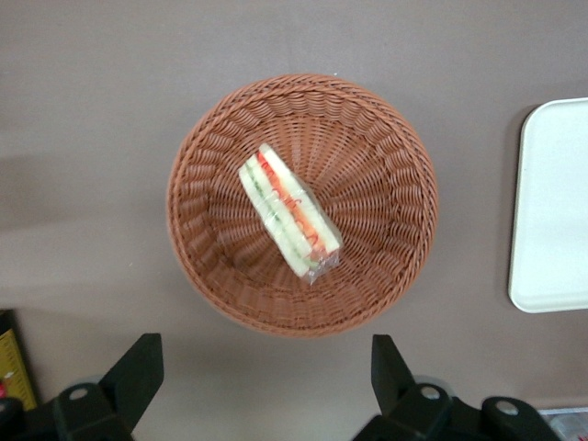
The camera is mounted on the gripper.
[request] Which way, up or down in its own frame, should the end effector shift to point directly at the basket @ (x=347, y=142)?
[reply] Up.
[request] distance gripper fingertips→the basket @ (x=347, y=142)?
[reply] 28.9 cm.
